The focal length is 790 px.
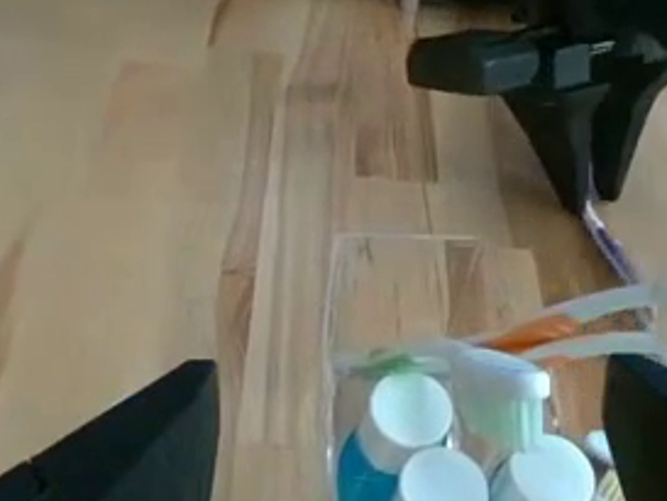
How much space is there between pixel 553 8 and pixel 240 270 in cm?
18.3

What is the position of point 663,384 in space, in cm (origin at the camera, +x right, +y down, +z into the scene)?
(3.9, 1.6, 9.3)

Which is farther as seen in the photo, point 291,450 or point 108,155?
point 108,155

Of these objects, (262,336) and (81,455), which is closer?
(81,455)

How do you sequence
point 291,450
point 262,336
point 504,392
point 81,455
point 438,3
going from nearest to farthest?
point 81,455 → point 504,392 → point 291,450 → point 262,336 → point 438,3

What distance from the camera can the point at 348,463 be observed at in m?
0.220

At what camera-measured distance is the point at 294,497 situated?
0.951 ft

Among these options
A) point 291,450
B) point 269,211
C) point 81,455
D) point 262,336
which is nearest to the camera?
point 81,455

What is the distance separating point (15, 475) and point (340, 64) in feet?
1.352

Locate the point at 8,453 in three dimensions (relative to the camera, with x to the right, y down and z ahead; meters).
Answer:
(-0.118, 0.074, 0.289)

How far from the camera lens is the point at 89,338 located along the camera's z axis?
0.325 metres

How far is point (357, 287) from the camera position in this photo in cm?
35.7

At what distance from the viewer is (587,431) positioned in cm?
32.1

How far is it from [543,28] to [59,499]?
33.8 cm

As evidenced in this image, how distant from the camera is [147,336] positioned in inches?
12.94

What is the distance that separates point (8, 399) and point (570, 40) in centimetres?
27.9

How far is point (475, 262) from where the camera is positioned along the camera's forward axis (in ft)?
1.230

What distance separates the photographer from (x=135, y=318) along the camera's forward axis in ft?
1.094

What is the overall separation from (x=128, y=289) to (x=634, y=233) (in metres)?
0.249

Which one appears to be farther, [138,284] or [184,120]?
[184,120]

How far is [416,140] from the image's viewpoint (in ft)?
1.399

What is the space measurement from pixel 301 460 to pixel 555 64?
0.202 meters

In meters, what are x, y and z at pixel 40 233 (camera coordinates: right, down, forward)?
(-0.131, -0.008, 0.357)
